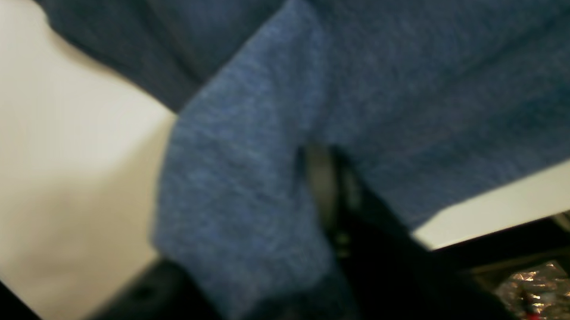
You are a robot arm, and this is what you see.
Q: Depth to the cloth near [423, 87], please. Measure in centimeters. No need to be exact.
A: About 13 cm.
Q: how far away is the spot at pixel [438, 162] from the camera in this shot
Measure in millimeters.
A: About 141 mm.
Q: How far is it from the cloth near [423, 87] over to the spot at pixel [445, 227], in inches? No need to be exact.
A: About 3 in.
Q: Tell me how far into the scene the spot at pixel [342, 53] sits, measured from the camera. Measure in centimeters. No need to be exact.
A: About 14 cm.
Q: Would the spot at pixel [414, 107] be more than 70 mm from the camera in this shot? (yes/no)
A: Yes.
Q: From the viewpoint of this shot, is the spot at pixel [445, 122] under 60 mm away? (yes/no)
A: No.
